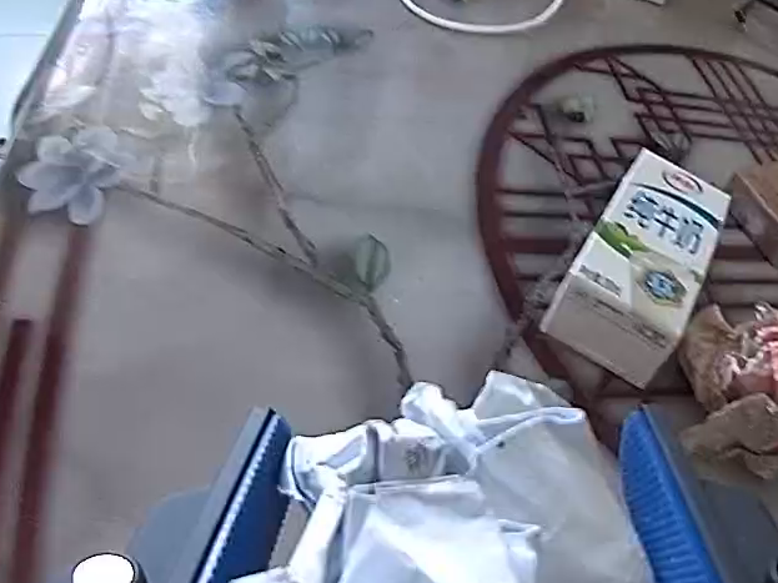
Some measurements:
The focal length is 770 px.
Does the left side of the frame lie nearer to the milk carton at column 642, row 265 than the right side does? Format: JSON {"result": "no"}
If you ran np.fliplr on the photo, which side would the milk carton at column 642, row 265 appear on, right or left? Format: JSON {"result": "left"}
